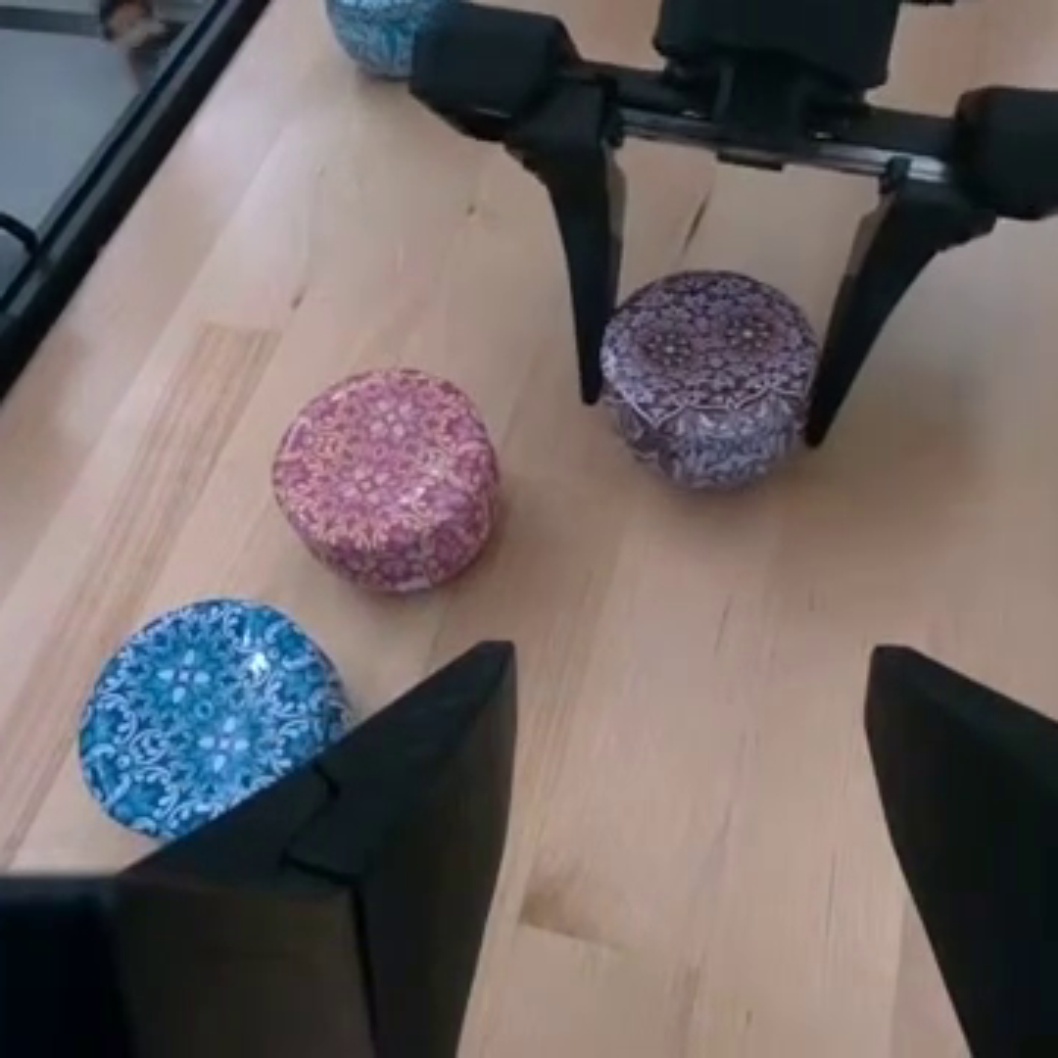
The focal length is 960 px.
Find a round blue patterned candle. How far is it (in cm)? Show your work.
Position in the image: (216, 709)
Edges: (87, 779), (312, 640)
Apparent size = √((312 - 87)² + (779 - 640)²) = 264 px
Physical size ≈ 6.2 cm
Depth = focal length × physical size / apparent size = 960 × 6.2 / 264 = 22.5 cm
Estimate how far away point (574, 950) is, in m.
0.24
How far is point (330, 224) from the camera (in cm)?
37.2
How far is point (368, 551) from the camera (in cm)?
25.9
